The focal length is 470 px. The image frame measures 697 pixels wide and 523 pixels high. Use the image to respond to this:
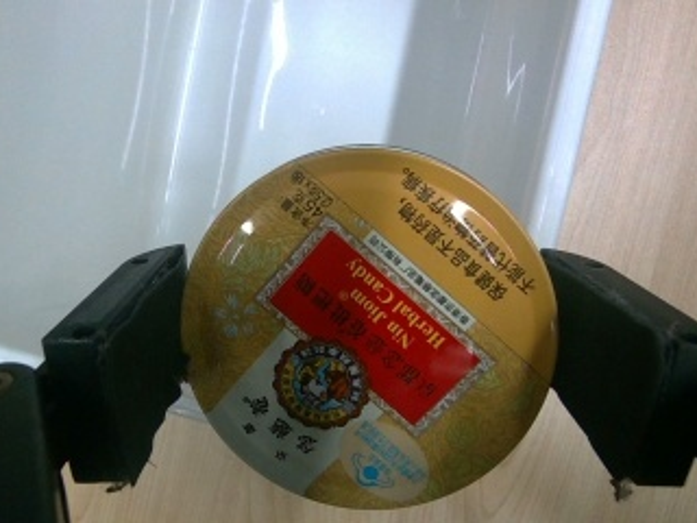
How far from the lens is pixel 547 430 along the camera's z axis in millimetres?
242

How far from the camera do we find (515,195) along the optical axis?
239 millimetres

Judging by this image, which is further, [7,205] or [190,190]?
[190,190]

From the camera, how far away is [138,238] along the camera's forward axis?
25.4cm

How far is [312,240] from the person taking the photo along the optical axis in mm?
82

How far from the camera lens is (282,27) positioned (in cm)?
24.7

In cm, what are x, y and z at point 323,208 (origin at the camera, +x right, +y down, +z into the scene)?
(-0.4, -0.9, 8.1)

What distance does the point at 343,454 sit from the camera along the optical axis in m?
0.089

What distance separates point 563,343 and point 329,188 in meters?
0.051

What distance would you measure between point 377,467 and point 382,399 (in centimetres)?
1.4

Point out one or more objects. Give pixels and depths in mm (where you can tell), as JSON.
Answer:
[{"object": "empty white plastic bin", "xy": [75, 164]}, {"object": "round gold candy tin", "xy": [367, 327], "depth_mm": 84}]

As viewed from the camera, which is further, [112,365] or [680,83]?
[680,83]

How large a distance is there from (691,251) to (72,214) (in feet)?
0.933

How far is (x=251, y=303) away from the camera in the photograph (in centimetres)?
8.5

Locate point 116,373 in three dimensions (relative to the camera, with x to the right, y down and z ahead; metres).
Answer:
(-0.034, 0.016, 0.066)

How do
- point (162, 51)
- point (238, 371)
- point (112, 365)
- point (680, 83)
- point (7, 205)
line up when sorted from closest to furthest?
point (112, 365), point (238, 371), point (7, 205), point (680, 83), point (162, 51)

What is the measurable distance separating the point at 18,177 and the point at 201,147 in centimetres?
10.5

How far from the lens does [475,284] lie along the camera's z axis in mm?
83
